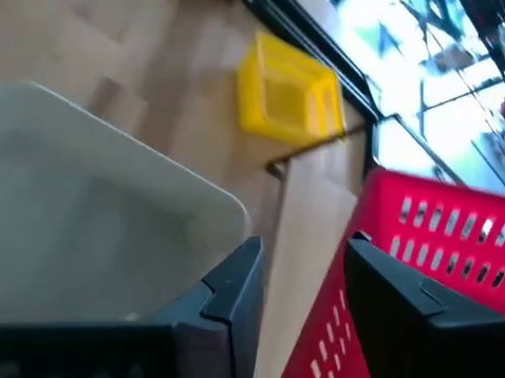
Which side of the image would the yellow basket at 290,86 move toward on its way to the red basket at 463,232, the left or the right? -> right
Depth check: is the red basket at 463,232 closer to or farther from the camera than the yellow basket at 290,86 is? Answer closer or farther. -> closer
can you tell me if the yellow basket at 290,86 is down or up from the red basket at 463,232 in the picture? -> up
